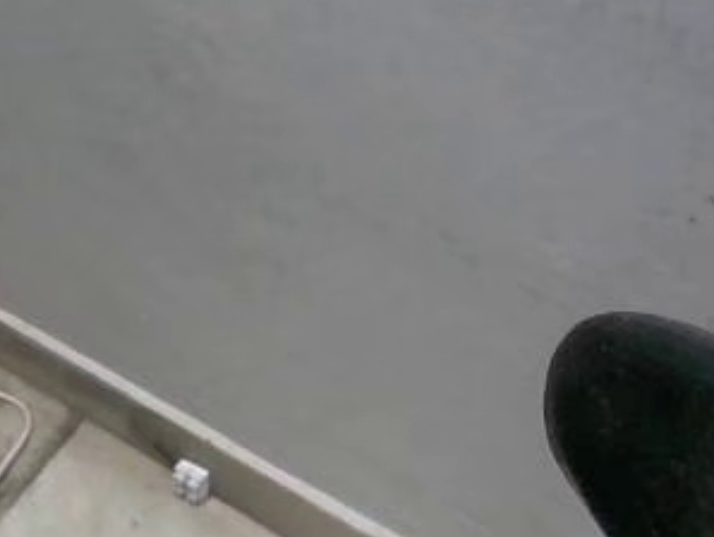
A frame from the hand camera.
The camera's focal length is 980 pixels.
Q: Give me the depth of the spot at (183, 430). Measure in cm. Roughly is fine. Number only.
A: 93
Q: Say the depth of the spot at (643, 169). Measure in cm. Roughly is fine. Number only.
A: 62
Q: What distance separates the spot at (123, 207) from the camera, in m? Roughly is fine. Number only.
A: 0.83
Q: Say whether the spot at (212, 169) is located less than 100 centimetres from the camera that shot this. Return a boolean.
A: true
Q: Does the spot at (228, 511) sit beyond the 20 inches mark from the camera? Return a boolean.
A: true
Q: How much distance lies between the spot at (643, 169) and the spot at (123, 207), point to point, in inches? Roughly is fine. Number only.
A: 17
